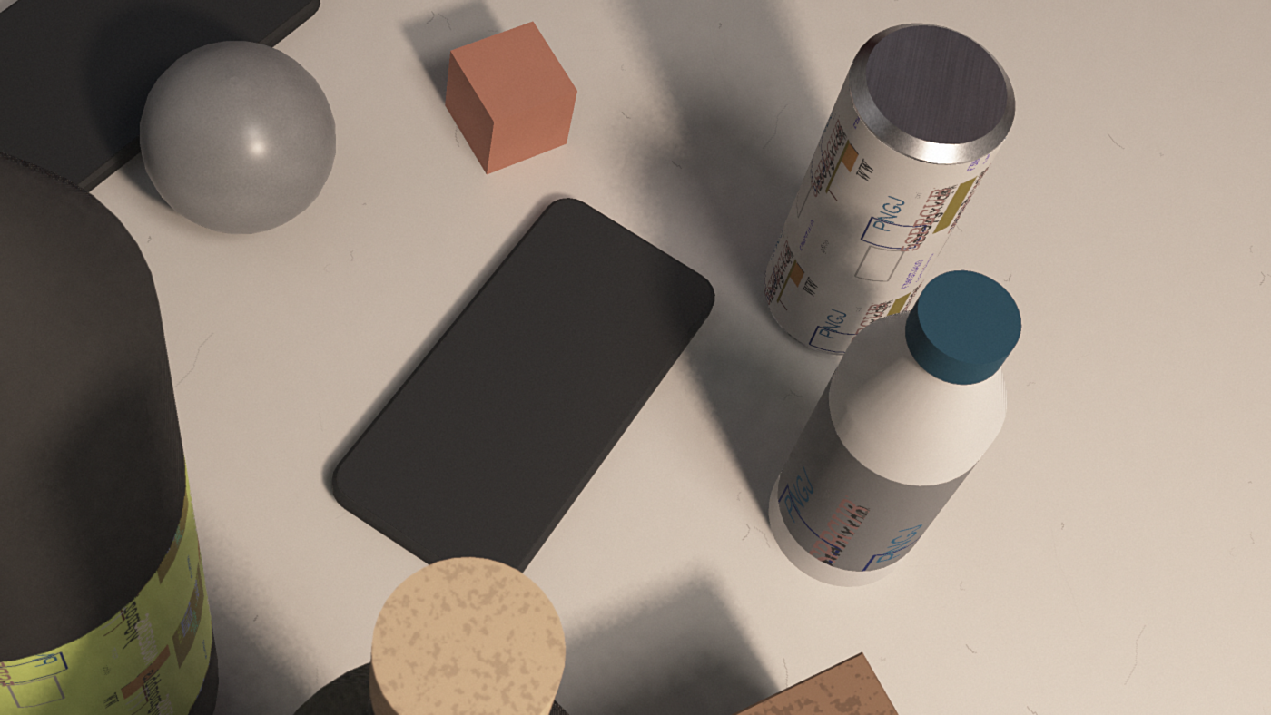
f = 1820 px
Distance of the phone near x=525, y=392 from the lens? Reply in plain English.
The estimated depth of the phone near x=525, y=392 from the camera is 63.2 cm.

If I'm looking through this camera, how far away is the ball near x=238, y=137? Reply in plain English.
The picture puts the ball near x=238, y=137 at a depth of 60.1 cm.

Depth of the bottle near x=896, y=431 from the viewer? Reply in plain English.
Judging by eye, the bottle near x=896, y=431 is 53.1 cm from the camera.

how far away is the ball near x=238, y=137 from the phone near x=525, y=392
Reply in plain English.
In the real scene, the phone near x=525, y=392 and the ball near x=238, y=137 are separated by 12.9 cm, point to point.

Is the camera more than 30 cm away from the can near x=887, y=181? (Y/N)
Y

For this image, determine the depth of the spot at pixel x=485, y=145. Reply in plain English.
The depth at the spot at pixel x=485, y=145 is 66.9 cm.

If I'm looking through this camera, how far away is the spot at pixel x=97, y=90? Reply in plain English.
The z-distance from the camera to the spot at pixel x=97, y=90 is 66.3 cm.

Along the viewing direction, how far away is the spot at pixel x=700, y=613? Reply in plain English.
The estimated depth of the spot at pixel x=700, y=613 from the camera is 61.3 cm.

